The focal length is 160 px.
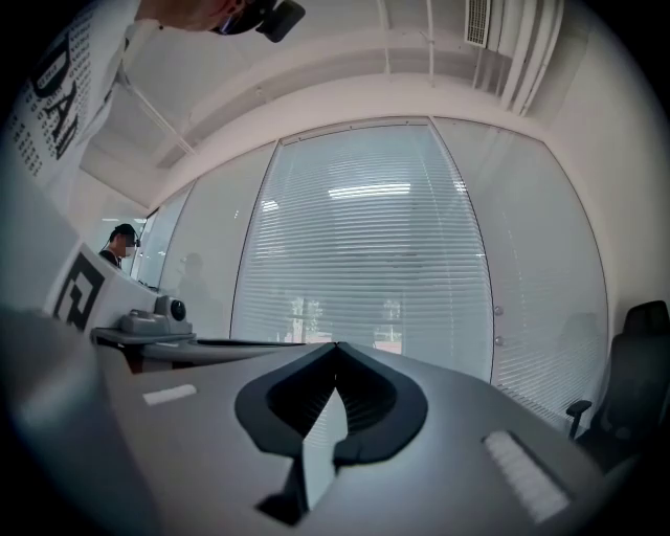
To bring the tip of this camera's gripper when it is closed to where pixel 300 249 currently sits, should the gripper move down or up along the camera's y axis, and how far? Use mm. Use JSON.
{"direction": "up", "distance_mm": 118}

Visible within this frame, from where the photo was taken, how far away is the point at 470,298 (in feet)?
1.546

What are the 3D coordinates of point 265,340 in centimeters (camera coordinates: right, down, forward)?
(-28.7, 30.6, 57.1)

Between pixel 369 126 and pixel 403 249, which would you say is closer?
pixel 403 249

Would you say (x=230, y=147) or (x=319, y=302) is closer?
(x=319, y=302)

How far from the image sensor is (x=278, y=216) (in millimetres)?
737

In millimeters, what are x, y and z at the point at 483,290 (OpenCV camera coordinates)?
(551, 96, 465)

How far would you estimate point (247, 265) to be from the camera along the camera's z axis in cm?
69.8

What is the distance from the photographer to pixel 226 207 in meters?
0.865

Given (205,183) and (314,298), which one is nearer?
(314,298)

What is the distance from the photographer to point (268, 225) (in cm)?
73.6

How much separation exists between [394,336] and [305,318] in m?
0.327

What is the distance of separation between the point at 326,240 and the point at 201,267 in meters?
0.790

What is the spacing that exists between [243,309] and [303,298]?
11.82 inches

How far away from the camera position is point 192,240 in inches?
34.91

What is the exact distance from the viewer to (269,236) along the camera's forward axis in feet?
2.348

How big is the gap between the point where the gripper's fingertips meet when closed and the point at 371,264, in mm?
501

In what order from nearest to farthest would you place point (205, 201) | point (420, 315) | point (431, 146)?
point (420, 315), point (431, 146), point (205, 201)

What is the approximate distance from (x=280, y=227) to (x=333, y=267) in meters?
0.334

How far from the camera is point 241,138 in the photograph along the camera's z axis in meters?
1.040

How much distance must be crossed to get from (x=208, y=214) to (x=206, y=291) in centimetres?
56.8

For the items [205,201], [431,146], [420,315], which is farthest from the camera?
[205,201]

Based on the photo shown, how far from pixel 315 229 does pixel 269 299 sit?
0.357m

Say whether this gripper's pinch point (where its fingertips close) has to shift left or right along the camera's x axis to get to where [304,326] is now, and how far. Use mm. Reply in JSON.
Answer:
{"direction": "left", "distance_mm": 114}

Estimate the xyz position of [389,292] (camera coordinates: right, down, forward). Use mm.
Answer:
(191, 99, 544)

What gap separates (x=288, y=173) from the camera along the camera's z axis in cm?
81.8

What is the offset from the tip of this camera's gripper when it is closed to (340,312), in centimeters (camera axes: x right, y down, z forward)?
(2.2, 11.8, 44.9)
